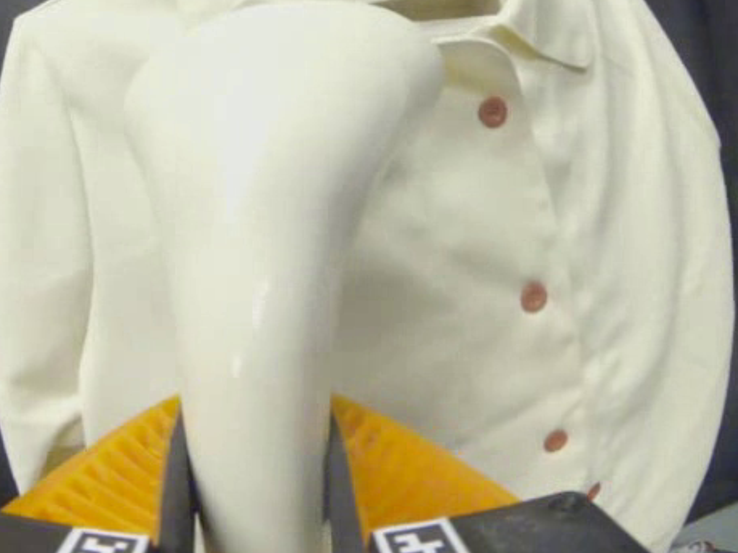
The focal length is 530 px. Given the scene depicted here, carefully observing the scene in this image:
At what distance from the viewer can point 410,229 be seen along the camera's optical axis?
0.672ft

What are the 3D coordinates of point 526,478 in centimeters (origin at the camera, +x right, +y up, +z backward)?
(8.5, -12.1, -24.6)

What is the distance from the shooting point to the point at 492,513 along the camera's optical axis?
0.270ft

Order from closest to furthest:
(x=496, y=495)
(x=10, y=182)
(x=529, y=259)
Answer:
1. (x=496, y=495)
2. (x=10, y=182)
3. (x=529, y=259)

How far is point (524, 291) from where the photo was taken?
0.749 feet

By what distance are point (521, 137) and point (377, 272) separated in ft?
0.304

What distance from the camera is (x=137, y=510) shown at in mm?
87

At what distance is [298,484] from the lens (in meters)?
0.112

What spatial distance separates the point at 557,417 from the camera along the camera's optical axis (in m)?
0.246

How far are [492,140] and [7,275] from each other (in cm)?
20.4

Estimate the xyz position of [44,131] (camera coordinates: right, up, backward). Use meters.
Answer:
(-0.120, 0.059, -0.161)

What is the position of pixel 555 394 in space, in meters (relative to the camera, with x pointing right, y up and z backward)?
(0.093, -0.069, -0.243)

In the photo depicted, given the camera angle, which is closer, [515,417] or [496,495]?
[496,495]

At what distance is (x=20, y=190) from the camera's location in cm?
16.1

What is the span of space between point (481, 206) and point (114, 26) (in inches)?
6.71

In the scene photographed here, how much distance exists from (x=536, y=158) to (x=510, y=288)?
65 millimetres

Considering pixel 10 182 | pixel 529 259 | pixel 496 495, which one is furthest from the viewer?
pixel 529 259

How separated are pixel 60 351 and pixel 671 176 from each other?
12.54 inches

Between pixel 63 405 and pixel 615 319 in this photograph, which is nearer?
pixel 63 405

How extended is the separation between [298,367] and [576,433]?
0.201 meters

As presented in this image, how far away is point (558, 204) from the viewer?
0.773 ft

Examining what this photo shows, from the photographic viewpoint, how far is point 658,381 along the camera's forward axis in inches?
11.11
